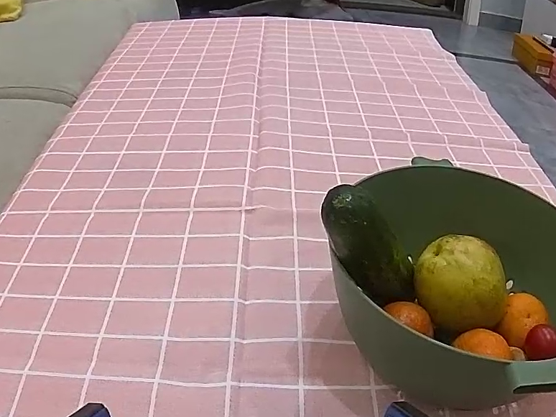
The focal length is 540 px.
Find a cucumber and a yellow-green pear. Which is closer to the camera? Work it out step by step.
Cucumber: pixel (368, 242), depth: about 27.7 cm
Yellow-green pear: pixel (459, 281), depth: about 31.0 cm
Compare the depths: 27.7 < 31.0
Closer: cucumber
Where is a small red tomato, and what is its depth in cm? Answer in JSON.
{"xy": [544, 341], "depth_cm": 29.6}
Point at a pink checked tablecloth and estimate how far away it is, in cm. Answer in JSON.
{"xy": [171, 205], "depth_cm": 48.6}
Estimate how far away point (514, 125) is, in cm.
158.3
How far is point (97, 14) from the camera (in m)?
1.069
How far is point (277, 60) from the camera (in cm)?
79.5
